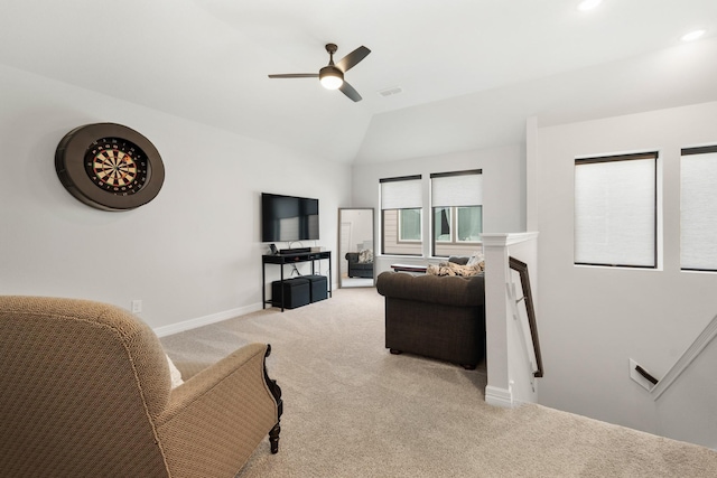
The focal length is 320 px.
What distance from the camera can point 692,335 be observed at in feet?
12.6

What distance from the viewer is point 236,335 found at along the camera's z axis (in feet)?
12.3

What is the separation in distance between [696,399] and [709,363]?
1.09ft

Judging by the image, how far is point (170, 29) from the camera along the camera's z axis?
2977mm

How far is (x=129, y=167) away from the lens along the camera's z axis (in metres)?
3.33

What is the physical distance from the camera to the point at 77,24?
2.66 metres

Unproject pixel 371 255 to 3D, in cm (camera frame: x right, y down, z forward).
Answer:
(27, 35, 673)

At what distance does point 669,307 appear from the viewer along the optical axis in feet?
13.1

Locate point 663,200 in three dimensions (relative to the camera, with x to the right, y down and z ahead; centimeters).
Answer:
(381, -48, 405)

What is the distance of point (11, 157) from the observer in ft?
8.91

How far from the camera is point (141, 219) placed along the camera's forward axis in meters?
3.55

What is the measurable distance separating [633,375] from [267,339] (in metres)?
4.54

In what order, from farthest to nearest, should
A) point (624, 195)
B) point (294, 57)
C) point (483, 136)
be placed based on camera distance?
point (483, 136) → point (624, 195) → point (294, 57)

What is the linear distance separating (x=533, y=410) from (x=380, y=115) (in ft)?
15.9

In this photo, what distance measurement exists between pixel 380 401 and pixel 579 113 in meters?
4.51

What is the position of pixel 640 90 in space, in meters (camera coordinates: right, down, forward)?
(3.39, -1.79, 3.91)

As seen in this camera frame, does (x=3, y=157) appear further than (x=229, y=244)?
No

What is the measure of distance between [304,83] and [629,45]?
12.1ft

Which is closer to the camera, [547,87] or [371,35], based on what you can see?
[371,35]

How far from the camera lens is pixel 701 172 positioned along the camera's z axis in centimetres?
397

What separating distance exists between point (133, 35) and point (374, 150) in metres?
4.26

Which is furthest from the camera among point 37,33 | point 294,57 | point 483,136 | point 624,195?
point 483,136
